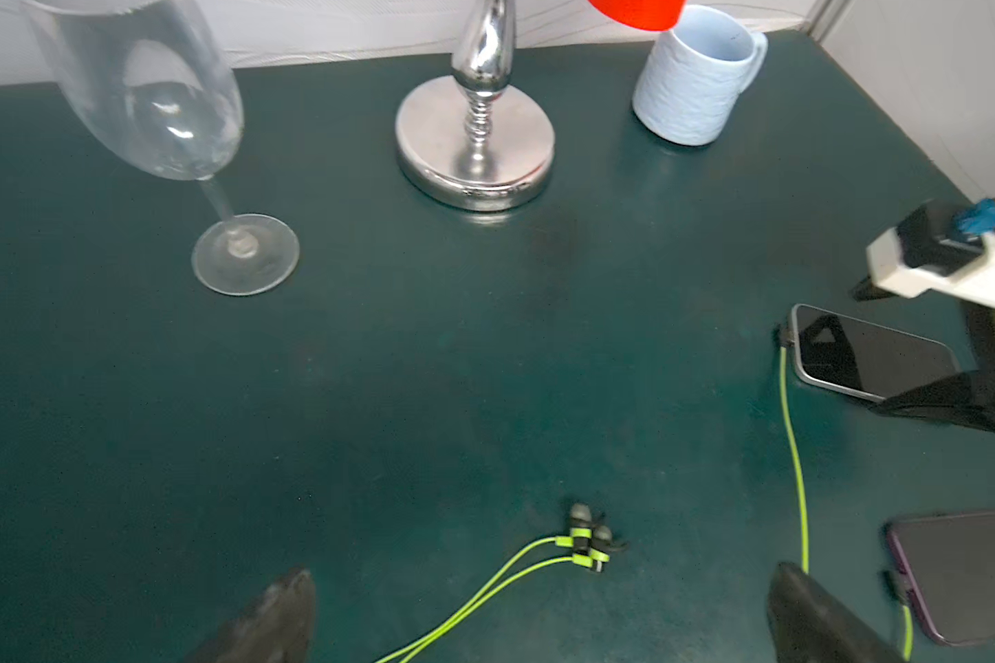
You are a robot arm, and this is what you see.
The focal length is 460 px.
Q: Under 200 mm from my fingertips to the purple-edged phone?
A: no
